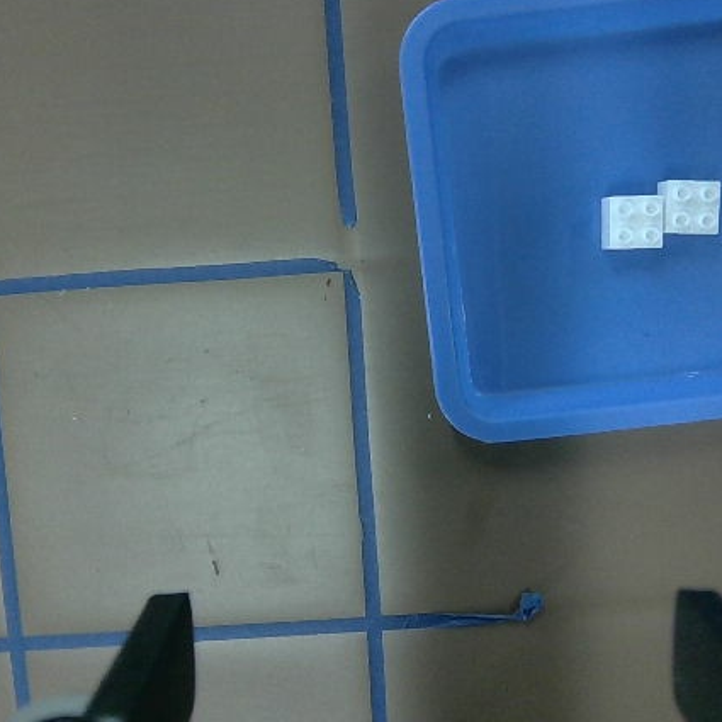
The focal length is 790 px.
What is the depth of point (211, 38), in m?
0.49
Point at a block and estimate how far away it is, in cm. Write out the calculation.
Pixel: (631, 216)
Opposite edges: (602, 222), (663, 222)
Apparent size = 663 − 602 = 61 px
Physical size ≈ 3.6 cm
Distance = focal length × physical size / apparent size = 790 × 3.6 / 61 = 46.6 cm
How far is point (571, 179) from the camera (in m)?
0.49
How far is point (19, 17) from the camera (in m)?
0.49
